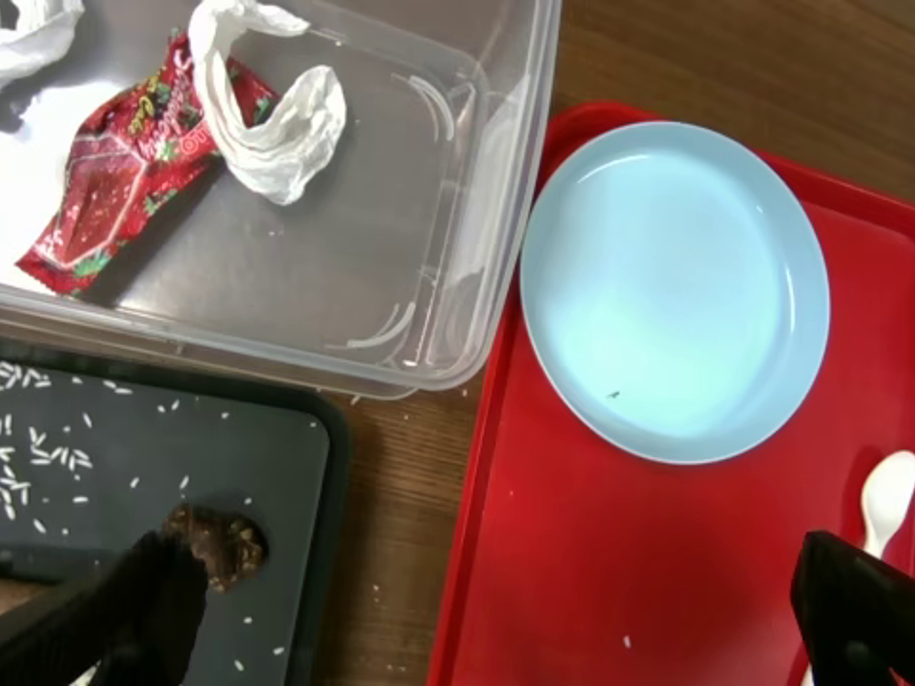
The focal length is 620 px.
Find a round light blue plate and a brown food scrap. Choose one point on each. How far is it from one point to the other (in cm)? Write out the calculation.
Round light blue plate: pixel (673, 275), depth ≈ 34.9 cm
Brown food scrap: pixel (223, 540), depth ≈ 26.5 cm
Gap in the image plane ≈ 25.0 cm
Depth gap = 34.9 − 26.5 = 8.4 cm
Straight-line distance = √(gap in the image plane² + depth gap²) = √(25.0² + 8.4²) = 26.4 cm
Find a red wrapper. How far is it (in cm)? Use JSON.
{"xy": [143, 149], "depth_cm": 27.2}
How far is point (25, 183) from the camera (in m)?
0.273
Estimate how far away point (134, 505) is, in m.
0.271
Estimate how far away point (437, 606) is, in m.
0.303
